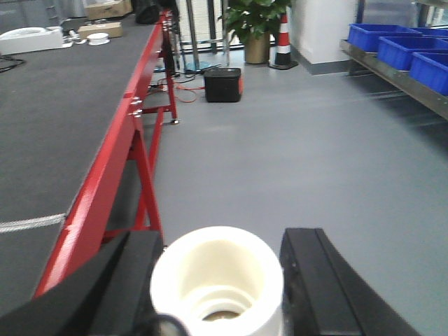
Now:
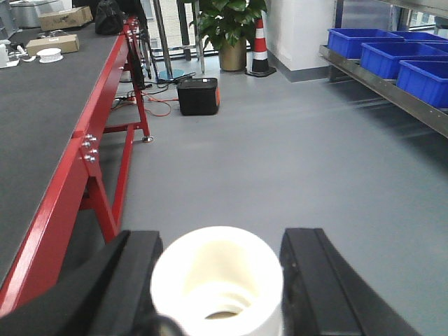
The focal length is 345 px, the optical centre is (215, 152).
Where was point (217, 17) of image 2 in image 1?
[244, 12]
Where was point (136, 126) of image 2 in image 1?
[165, 109]
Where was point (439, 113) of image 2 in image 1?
[445, 100]
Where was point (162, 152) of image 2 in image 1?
[188, 132]
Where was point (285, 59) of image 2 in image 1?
[307, 53]
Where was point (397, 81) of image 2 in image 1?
[410, 72]
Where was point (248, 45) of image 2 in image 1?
[272, 40]
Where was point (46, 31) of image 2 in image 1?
[92, 20]
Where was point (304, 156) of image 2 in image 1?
[318, 140]
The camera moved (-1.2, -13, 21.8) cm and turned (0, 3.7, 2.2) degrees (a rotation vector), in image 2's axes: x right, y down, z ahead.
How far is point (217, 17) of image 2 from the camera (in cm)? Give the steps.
Match in image 1: (244, 12)
Lens distortion: small
Without the rotation = (244, 12) rotated by (0, -3.7, -2.2) degrees = (216, 12)
Disparity in y = 12 − 17 = -5 px, too small to triangulate
Estimated depth ≈ 308.0 cm
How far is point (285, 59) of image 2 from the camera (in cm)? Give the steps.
Match in image 1: (307, 53)
Lens distortion: small
Without the rotation = (307, 53) rotated by (0, -3.7, -2.2) degrees = (280, 51)
Disparity in y = 51 − 59 = -8 px, too small to triangulate
Estimated depth ≈ 315.9 cm
